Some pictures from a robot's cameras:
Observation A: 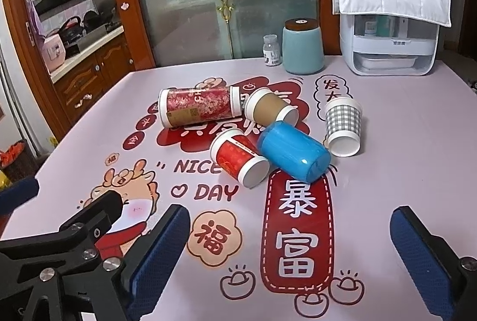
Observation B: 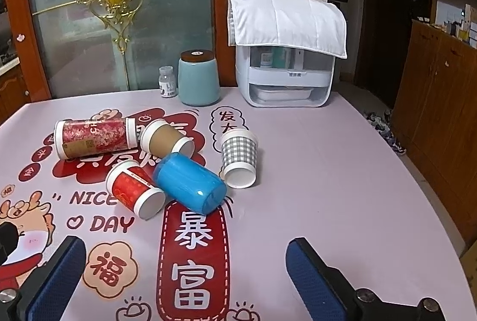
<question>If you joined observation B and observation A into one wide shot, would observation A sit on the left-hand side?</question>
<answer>yes</answer>
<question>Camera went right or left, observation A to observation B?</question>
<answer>right</answer>
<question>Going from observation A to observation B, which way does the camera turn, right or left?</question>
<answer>right</answer>
